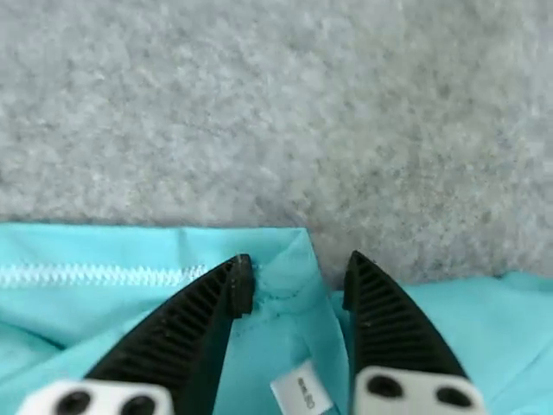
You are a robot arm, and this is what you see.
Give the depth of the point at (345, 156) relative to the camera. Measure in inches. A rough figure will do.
5
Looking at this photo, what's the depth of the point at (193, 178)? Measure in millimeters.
122
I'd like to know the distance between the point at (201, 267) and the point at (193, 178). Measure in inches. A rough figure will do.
1
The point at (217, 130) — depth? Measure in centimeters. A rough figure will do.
12
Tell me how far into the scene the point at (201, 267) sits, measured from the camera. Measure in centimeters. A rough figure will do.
12
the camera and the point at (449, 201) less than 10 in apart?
yes
